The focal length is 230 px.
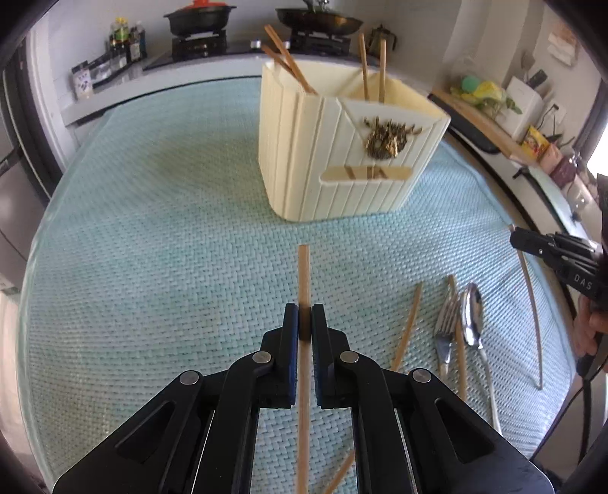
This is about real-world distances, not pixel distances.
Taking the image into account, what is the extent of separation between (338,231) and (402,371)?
0.15 metres

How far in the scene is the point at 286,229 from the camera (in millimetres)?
230

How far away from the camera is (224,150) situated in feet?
0.95

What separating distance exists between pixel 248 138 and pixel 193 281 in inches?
8.99

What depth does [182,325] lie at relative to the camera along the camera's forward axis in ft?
0.54

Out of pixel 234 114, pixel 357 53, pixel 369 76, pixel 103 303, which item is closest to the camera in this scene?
pixel 103 303

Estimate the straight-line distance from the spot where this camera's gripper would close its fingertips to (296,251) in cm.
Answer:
9.4

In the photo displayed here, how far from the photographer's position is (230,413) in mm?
50

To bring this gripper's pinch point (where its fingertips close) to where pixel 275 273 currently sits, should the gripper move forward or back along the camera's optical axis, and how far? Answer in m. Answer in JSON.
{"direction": "forward", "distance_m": 0.072}

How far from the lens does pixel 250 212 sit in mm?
235

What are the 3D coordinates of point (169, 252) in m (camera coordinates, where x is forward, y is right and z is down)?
(0.198, -0.126, 0.000)

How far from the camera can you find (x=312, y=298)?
0.638ft

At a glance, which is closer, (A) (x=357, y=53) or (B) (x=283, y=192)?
(B) (x=283, y=192)

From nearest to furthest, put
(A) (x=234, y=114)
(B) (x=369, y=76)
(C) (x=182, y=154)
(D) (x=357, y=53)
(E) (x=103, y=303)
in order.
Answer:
(E) (x=103, y=303), (B) (x=369, y=76), (C) (x=182, y=154), (A) (x=234, y=114), (D) (x=357, y=53)

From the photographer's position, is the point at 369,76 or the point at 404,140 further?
the point at 369,76

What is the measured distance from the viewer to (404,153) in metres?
0.19

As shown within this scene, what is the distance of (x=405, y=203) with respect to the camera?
27.7 cm

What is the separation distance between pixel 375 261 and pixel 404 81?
67.5 cm

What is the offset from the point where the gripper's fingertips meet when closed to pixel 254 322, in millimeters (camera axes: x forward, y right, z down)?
(47, -38, 20)

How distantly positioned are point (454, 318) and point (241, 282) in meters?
0.20

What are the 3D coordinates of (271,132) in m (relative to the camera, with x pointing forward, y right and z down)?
(0.191, -0.029, -0.107)

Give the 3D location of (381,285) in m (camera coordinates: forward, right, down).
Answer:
(0.209, 0.072, 0.030)

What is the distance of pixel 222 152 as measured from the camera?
28.6 cm

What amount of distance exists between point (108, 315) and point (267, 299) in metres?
0.15

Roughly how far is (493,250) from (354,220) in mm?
224

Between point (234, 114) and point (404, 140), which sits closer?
point (404, 140)

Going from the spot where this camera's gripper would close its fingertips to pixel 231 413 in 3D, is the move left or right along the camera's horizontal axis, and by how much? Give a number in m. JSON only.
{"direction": "left", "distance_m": 0.019}
